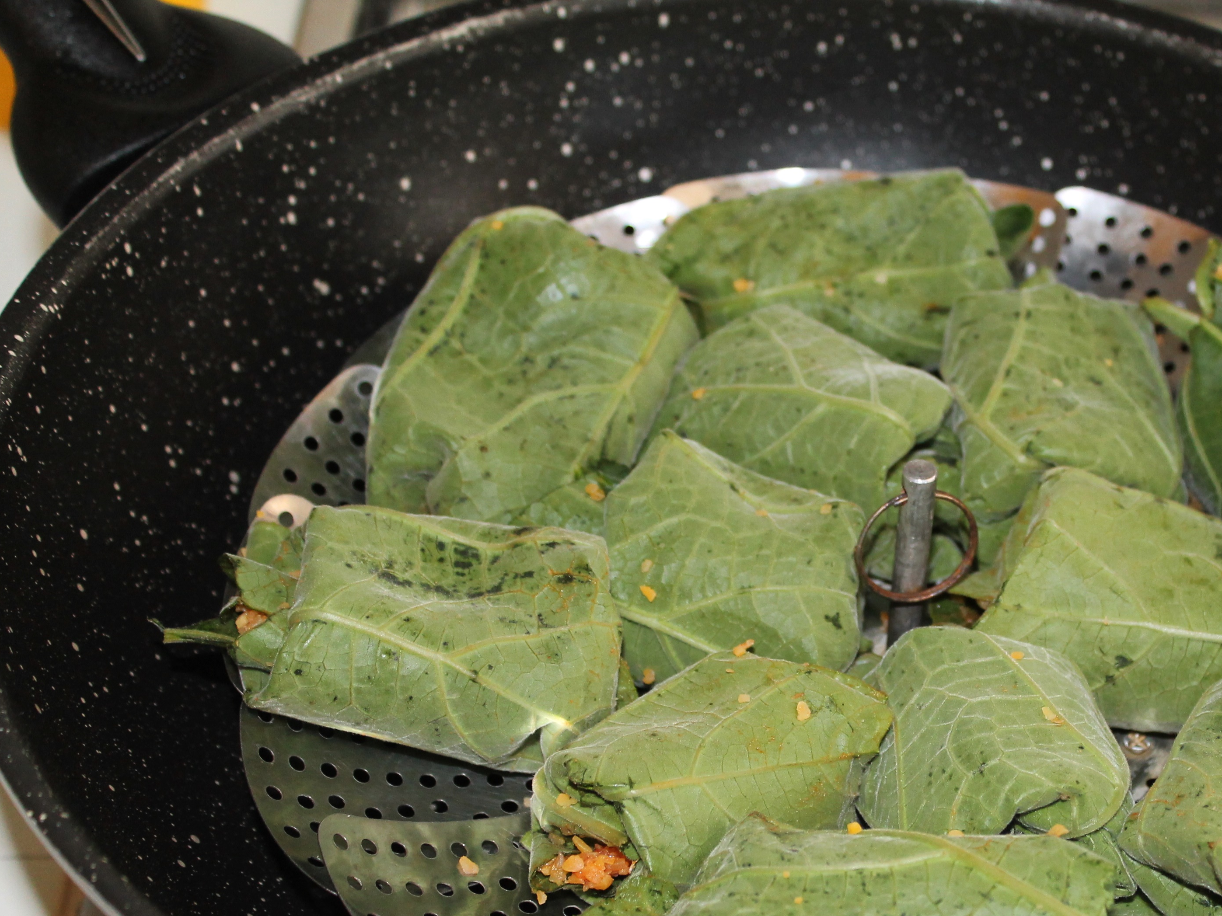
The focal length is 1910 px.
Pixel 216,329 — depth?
It's about 0.373 metres away.
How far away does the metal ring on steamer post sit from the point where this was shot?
I'd say 0.359 metres.
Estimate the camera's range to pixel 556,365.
Around 0.367 metres.
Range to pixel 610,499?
About 0.354 metres from the camera.
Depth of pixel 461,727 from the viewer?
Somewhere near 0.328 metres.
